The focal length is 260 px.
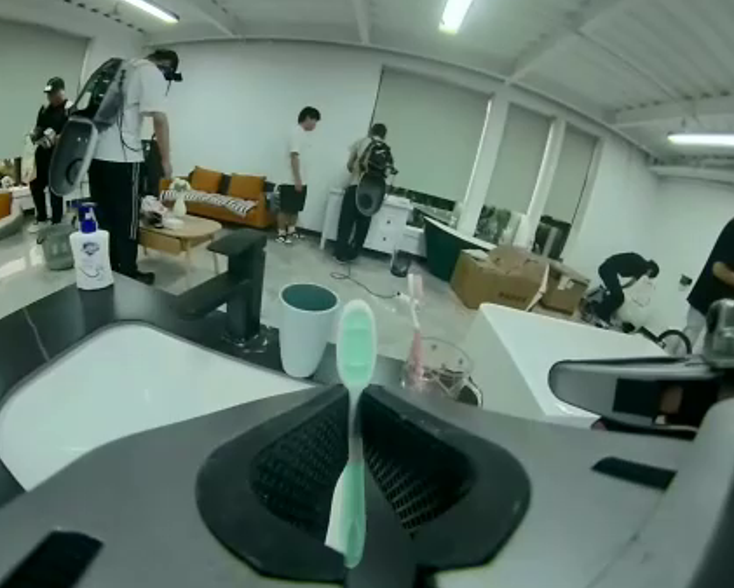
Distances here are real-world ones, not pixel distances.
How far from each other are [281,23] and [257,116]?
1.336 metres

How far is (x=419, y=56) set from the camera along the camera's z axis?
8.322 ft

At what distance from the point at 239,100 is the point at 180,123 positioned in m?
1.088

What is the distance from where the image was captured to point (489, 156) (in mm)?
3118

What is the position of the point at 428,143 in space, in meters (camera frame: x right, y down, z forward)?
(0.868, -2.039, 3.225)

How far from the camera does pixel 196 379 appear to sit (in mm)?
321

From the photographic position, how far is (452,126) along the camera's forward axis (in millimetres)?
3108

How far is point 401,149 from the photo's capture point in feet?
10.727

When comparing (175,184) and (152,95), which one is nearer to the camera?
(152,95)

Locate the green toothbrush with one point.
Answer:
(354, 335)

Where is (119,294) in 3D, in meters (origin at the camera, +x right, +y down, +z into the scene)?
(-0.479, 0.015, 0.393)

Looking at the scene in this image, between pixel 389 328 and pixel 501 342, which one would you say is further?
pixel 389 328

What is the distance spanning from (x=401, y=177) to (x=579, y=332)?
2947 mm

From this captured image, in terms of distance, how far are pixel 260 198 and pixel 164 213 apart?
145.6 cm

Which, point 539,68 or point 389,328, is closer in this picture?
point 389,328

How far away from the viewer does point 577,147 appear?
3.019 meters

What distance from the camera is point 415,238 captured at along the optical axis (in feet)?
11.528

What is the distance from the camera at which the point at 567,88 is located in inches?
95.93
